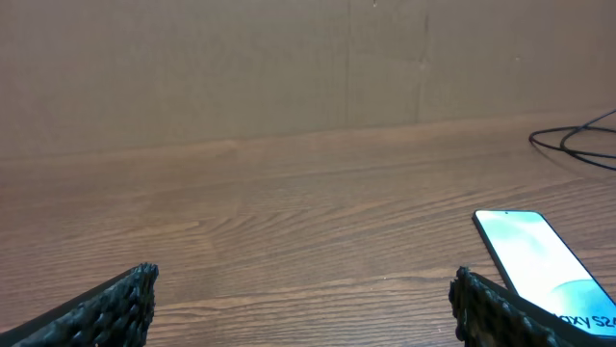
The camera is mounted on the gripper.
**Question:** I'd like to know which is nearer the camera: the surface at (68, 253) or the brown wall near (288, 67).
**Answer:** surface at (68, 253)

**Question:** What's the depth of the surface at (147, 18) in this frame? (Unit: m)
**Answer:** 0.504

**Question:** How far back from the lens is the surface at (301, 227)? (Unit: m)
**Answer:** 0.374

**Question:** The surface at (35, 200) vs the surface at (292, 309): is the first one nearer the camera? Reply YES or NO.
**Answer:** NO

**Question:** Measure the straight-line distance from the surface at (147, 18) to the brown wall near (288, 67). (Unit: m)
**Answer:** 0.241

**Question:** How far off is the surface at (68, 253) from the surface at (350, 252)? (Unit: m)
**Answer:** 0.320

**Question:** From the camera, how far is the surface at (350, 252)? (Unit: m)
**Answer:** 0.337

